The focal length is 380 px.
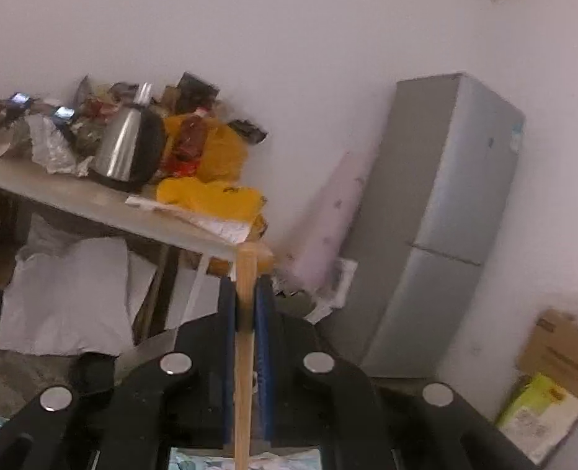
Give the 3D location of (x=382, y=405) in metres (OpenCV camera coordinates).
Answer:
(0.021, 0.037, 0.076)

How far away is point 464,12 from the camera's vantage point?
2.215 m

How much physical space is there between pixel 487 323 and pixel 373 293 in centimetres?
72.8

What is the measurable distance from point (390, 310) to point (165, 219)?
1.348 m

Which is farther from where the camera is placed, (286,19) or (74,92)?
(286,19)

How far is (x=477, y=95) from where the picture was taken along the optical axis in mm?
1638

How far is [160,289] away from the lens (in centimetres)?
153.9

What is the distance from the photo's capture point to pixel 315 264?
6.975ft

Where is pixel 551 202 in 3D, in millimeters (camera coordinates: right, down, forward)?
(1411, -131, 1683)

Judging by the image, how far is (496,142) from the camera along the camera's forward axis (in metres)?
1.748

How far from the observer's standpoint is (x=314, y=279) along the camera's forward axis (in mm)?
2143

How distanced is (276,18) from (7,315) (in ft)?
6.294

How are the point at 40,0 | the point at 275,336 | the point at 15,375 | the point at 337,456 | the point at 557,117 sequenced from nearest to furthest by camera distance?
the point at 337,456 < the point at 275,336 < the point at 15,375 < the point at 40,0 < the point at 557,117

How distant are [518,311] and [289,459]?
1742 mm

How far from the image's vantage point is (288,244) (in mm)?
2202

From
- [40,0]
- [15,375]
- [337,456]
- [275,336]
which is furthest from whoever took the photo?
[40,0]

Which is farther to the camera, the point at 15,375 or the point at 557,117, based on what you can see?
the point at 557,117

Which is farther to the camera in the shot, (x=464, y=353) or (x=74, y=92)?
(x=464, y=353)

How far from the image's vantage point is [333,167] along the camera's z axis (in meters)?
2.179

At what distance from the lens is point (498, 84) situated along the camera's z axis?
2.185 meters

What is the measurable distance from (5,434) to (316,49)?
7.252 ft

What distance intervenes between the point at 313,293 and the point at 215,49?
4.709ft

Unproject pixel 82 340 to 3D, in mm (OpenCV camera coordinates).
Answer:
(-737, 406, 1213)
